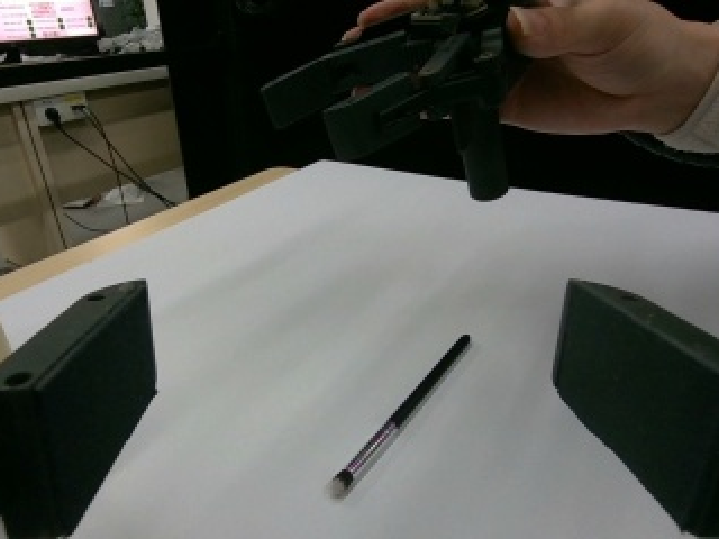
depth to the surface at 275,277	17 in
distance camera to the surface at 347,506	9 in
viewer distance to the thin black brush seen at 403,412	11 in
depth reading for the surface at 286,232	20 in
